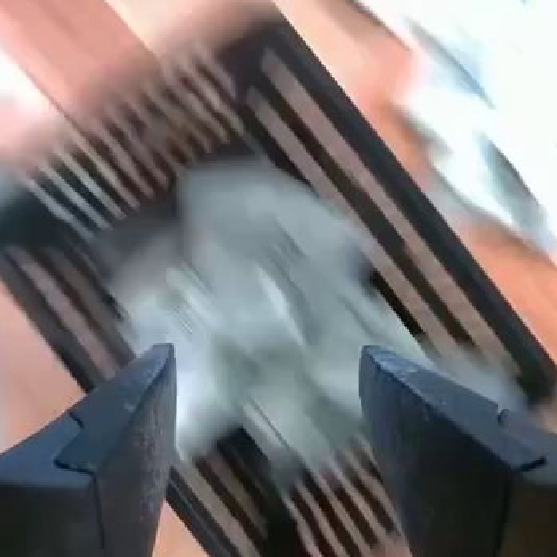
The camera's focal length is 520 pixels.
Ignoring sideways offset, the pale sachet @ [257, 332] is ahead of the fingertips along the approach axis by 87mm.
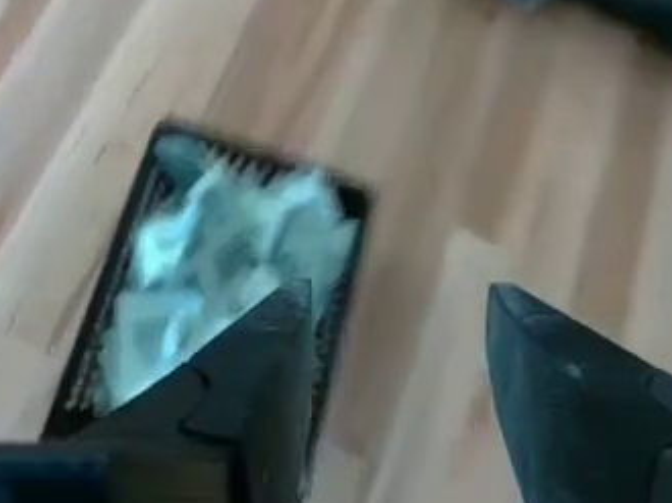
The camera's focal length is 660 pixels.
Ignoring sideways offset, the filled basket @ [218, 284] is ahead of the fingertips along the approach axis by 159mm.
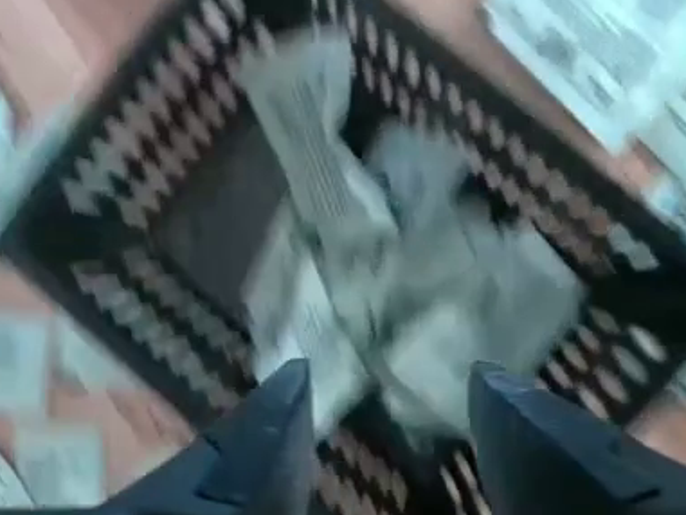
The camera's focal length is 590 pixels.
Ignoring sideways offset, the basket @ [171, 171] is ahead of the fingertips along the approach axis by 94mm.
